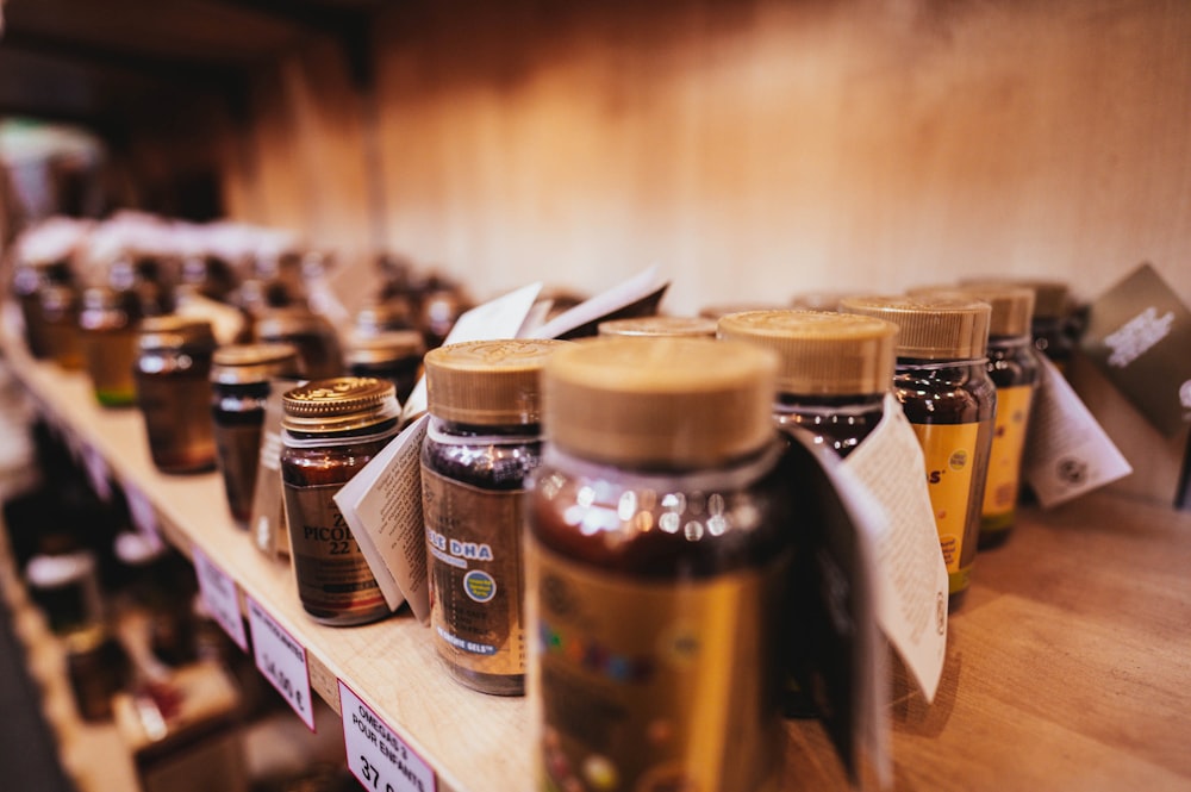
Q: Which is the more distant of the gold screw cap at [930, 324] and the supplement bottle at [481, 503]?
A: the gold screw cap
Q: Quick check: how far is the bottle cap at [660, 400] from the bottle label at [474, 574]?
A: 10.5 cm
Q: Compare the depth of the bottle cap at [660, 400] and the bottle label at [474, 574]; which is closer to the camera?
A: the bottle cap
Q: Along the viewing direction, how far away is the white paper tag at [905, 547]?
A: 24.9 cm
